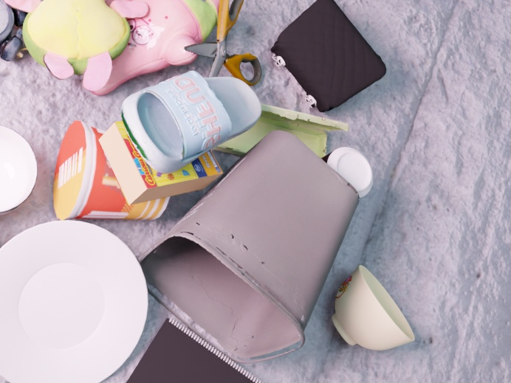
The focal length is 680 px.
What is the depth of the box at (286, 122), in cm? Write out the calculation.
Endpoints: (215, 149), (347, 125)
Physical size: about 19.6 cm
Size in pixels = sqrt((347 - 215)^2 + (149 - 125)^2) = 134 px
Distance from the camera = focal length * physical size / size in pixels = 680 * 19.6 / 134 = 99.5 cm
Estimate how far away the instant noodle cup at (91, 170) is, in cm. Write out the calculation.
Endpoints: (53, 197), (168, 197)
Physical size: about 14.7 cm
Size in pixels = 168 - 53 = 115 px
Distance from the camera = focal length * physical size / size in pixels = 680 * 14.7 / 115 = 86.9 cm
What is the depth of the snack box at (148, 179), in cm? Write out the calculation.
Endpoints: (99, 137), (218, 177)
Physical size: about 15.1 cm
Size in pixels = sqrt((218 - 99)^2 + (177 - 137)^2) = 126 px
Distance from the camera = focal length * physical size / size in pixels = 680 * 15.1 / 126 = 81.5 cm
